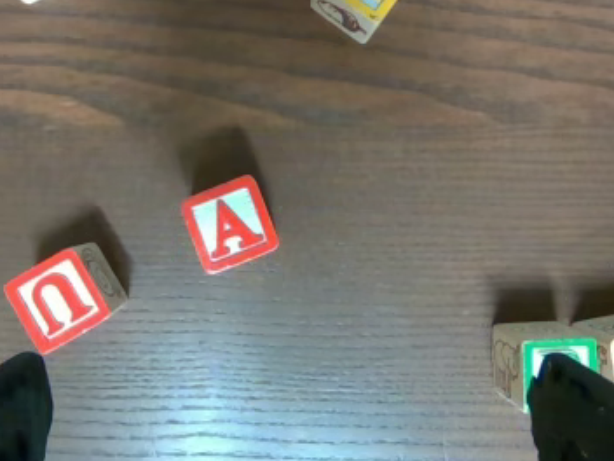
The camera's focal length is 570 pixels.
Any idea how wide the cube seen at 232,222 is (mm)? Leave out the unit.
30
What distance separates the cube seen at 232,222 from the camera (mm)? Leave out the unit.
213
